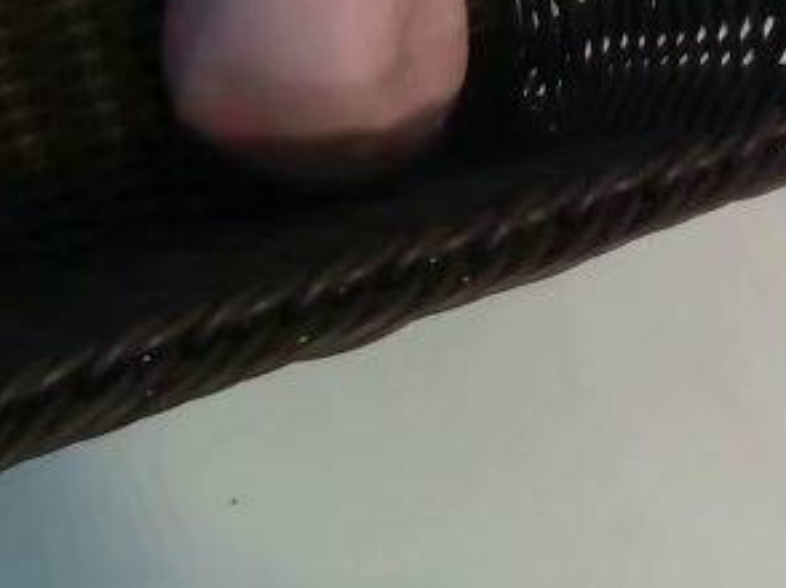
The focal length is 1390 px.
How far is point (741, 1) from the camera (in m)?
0.324
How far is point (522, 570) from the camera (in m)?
0.384
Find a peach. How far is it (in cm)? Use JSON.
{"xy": [316, 14], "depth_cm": 30.0}
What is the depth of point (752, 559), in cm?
41.4
